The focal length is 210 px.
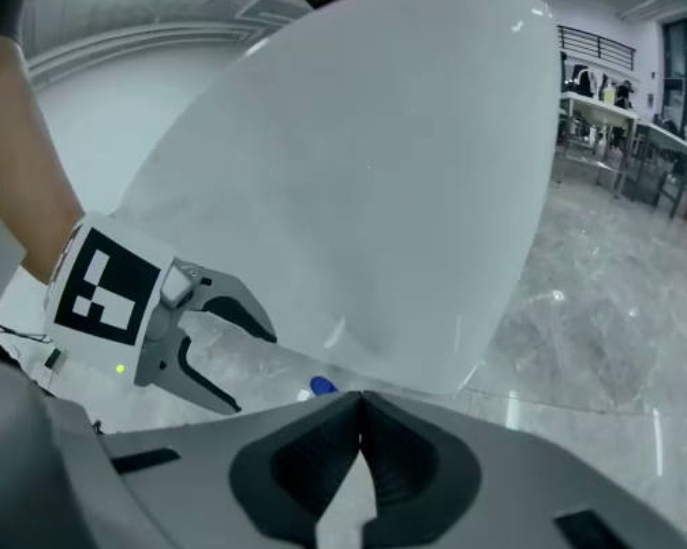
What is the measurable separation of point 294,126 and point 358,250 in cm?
15.1

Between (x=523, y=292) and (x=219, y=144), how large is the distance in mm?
814

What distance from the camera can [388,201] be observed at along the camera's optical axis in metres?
0.19

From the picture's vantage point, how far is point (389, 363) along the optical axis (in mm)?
373

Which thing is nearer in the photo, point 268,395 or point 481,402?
point 481,402

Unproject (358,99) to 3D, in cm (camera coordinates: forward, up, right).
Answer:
(14.9, 15.0, 1.0)

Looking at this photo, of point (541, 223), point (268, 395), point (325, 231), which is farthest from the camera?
point (541, 223)

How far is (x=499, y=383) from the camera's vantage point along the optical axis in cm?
35.6

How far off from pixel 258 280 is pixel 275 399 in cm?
32.4

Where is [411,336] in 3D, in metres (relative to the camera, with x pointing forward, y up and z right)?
(0.296, -0.095, 0.104)

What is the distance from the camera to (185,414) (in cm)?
47.2

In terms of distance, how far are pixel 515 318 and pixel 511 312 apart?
2.7 centimetres

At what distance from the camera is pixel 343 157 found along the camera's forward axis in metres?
0.19

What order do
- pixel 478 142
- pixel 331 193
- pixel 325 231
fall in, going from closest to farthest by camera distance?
pixel 478 142
pixel 331 193
pixel 325 231

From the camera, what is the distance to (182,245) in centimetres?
45.0

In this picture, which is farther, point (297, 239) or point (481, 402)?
point (481, 402)

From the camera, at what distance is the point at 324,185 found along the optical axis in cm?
21.2

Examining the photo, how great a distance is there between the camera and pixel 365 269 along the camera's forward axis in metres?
0.26

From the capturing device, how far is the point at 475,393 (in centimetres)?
35.7

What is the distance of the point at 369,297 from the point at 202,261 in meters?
0.41

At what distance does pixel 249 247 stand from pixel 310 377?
0.36m

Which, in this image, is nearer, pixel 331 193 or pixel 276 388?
pixel 331 193

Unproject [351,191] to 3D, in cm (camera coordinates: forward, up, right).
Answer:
(20.4, 8.4, 0.8)
